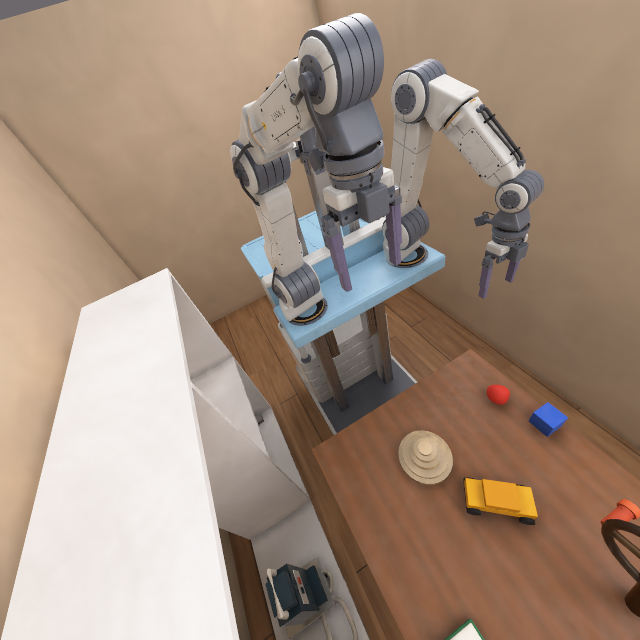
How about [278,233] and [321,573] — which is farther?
[321,573]

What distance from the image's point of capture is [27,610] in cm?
47.0

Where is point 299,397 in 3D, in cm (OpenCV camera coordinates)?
(-14.2, 53.7, 202.0)

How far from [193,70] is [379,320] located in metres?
1.895

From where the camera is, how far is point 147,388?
74.7 centimetres

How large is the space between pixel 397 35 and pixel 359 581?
258.4cm

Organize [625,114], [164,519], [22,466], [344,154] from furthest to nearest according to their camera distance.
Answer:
1. [625,114]
2. [22,466]
3. [164,519]
4. [344,154]

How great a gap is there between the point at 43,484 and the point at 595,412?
2.182 metres

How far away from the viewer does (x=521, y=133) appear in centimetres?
116.1

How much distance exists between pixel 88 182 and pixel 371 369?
83.58 inches

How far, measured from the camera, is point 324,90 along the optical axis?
0.878 ft

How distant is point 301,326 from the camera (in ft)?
2.723

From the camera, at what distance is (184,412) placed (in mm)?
667

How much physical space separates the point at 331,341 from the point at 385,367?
47.0cm

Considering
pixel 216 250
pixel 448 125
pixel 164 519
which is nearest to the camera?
pixel 164 519

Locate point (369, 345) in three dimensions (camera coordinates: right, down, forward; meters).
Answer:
(0.268, 0.138, 1.580)

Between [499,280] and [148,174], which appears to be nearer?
[499,280]

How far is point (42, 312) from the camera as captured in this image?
3.567 ft

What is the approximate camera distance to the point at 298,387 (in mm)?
2078

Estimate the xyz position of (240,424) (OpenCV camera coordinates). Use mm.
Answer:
(-351, 461, 1285)

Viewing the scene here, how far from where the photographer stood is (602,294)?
1.186 metres

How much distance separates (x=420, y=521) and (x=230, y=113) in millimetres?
2427

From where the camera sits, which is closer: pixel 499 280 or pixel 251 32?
pixel 499 280
